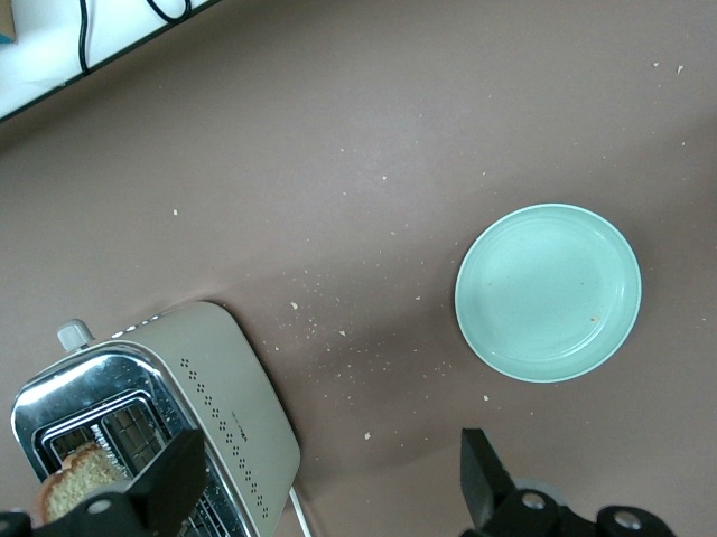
If the gripper and the bread slice at (87, 470) were listed in the camera's left-to-right order, would the bread slice at (87, 470) come last? No.
When the gripper slides sideways to push the toaster at (183, 369), which side of the gripper trails, left or right, from the camera's view? Right.
As the wrist camera sees it, which direction, left or right, brings the gripper toward contact with the bread slice at (87, 470)? Left.
Splitting the image down the middle, would the right piece hold more or less of the pale green plate at (549, 288) than the left piece? More.
Rotating the picture 90 degrees counterclockwise, which would sit farther right, the toaster at (183, 369) or the bread slice at (87, 470)? The bread slice.
